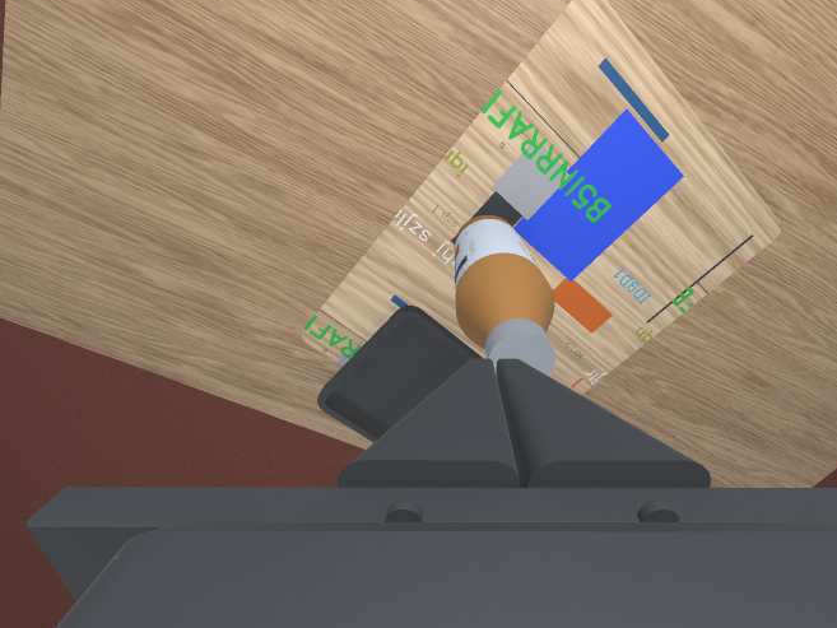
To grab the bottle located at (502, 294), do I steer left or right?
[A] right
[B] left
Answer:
A
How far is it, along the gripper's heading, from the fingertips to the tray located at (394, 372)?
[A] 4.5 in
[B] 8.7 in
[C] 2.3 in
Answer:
B
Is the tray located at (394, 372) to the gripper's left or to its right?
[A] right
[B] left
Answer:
B
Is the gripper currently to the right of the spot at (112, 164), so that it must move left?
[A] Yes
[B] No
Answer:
A
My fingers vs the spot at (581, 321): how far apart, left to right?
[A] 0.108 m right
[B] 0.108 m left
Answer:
A
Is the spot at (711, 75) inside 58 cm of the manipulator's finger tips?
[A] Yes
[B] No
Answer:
A
